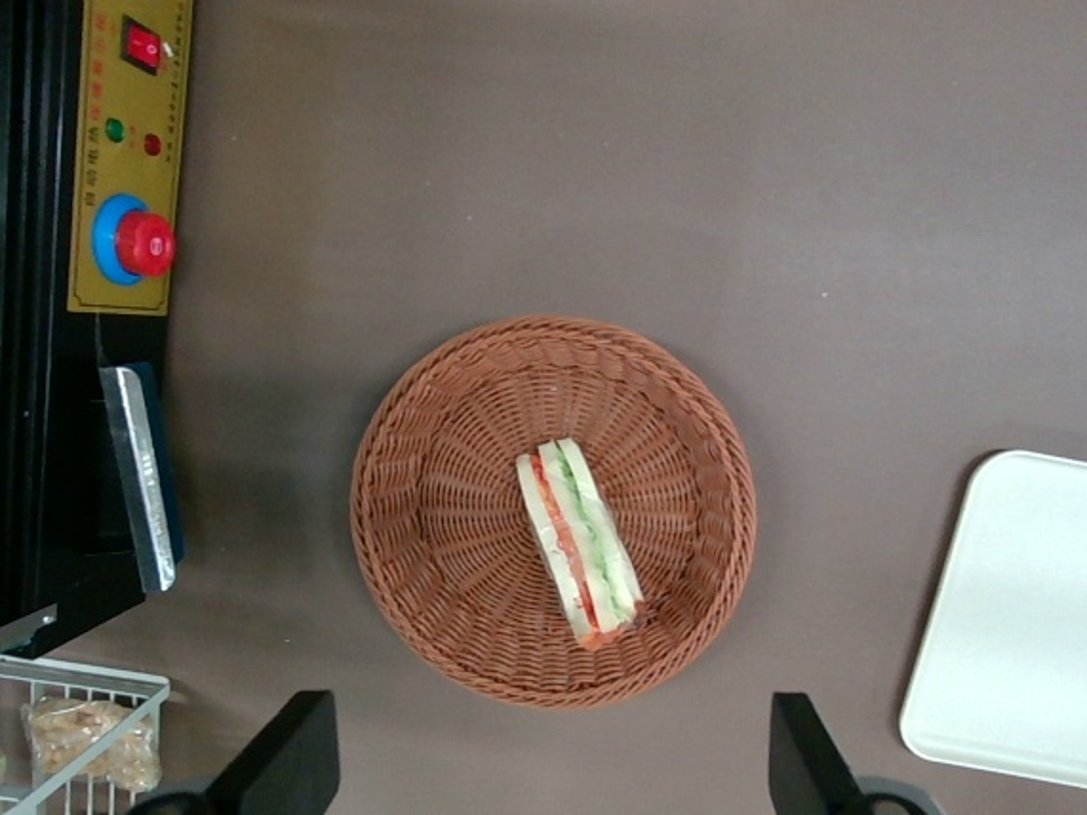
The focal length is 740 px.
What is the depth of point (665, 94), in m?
0.52
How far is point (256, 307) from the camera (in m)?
0.57
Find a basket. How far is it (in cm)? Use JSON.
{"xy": [446, 547], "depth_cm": 58.4}
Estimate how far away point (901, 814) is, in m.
0.10
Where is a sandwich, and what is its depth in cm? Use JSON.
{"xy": [585, 556], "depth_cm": 49.1}
